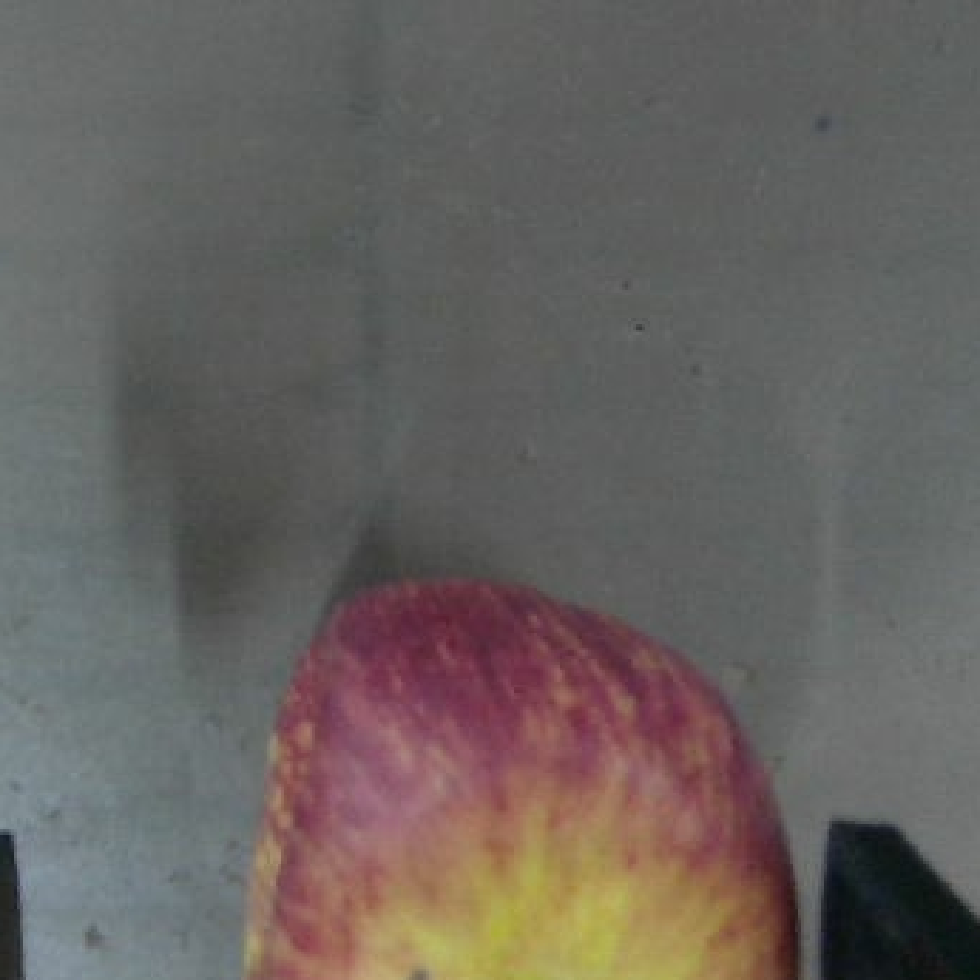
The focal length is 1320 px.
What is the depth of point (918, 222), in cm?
18.2
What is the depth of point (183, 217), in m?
0.181
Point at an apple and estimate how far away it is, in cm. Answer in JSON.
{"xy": [521, 862], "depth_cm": 12.4}
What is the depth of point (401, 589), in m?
0.172
